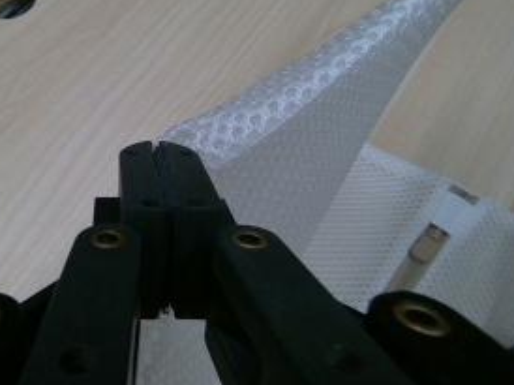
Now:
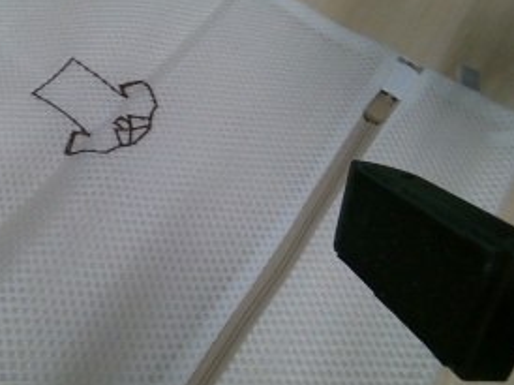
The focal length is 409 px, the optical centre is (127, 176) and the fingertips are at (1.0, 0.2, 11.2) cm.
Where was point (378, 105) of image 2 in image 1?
[425, 243]
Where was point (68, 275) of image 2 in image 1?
out of view
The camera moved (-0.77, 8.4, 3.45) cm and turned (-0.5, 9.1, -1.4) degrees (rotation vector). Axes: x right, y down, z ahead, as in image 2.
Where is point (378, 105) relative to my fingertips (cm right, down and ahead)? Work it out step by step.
In image 1: (425, 243)
Lens distortion: small
Corrected for the turn = (425, 243) rotated by (0.5, -9.1, 1.4) degrees = (333, 239)
Disparity in y = 239 - 105 = 134 px
Pixels from centre = 239 - 176 = 63 px
Depth = (focal length * move down - pixels from centre * move ahead) / disparity = (409 * 8.4 - 63 * 3.45) / 134 = (3435.6 - 217.35) / 134 = 3218.25 / 134 = 24.0 cm
Right of the camera ≈ 14.9 cm
Down from the camera ≈ -4.2 cm
Offset = (right, down, depth) - fingertips = (14.9, -4.2, 24.0) - (1.0, 0.2, 11.2) = (13.9, -4.4, 12.8) cm
Would closing now pinch that exact spot? no
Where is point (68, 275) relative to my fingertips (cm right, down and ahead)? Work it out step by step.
In image 1: out of view, so can't triangulate
Estimated depth ≈ 18.7 cm
Right of the camera = (x - centre x) * depth / focal length = (68 - 127) * 18.7 / 409 = -2.7 cm
Down from the camera = (y - centre y) * depth / focal length = (275 - 176) * 18.7 / 409 = 4.5 cm
Offset = (right, down, depth) - fingertips = (-2.7, 4.5, 18.7) - (1.0, 0.2, 11.2) = (-3.7, 4.3, 7.5) cm
Would closing now pinch that exact spot? no
